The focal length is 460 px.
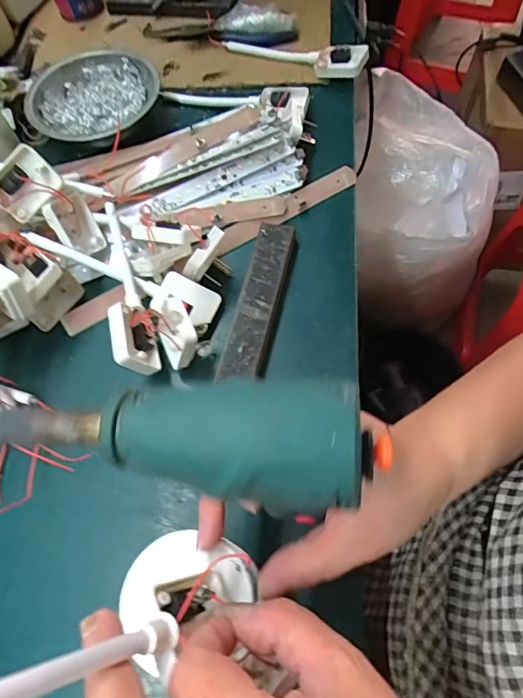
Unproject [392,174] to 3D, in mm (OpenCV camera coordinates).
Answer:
(185, -247, 655)

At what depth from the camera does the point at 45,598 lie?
0.953 feet

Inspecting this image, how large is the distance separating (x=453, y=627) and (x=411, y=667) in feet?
0.136

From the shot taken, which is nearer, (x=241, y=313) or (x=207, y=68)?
(x=241, y=313)

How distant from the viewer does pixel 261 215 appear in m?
0.400

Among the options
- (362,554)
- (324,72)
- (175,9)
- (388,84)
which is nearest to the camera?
(362,554)

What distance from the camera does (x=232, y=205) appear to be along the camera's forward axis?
40.2cm

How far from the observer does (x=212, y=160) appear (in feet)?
1.312

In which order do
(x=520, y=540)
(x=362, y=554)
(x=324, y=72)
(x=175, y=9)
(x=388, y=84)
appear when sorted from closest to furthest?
(x=362, y=554) → (x=520, y=540) → (x=324, y=72) → (x=175, y=9) → (x=388, y=84)

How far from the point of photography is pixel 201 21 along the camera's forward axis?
49.6cm

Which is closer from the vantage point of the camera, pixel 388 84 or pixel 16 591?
pixel 16 591

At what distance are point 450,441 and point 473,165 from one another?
0.537 meters

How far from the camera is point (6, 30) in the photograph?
1.697ft

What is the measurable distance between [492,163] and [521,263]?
22.49 inches

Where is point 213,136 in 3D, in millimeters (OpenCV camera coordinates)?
(-42, -185, 403)

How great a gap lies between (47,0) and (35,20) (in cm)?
2.5

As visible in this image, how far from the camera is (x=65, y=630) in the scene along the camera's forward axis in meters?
0.279

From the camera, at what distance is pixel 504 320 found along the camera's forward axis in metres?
0.916

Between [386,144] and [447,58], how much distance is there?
104.8cm

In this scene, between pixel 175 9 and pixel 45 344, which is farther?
pixel 175 9

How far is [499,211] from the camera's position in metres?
1.087

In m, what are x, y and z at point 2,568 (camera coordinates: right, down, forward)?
(-0.170, 0.144, 0.304)

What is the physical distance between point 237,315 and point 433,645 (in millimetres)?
264
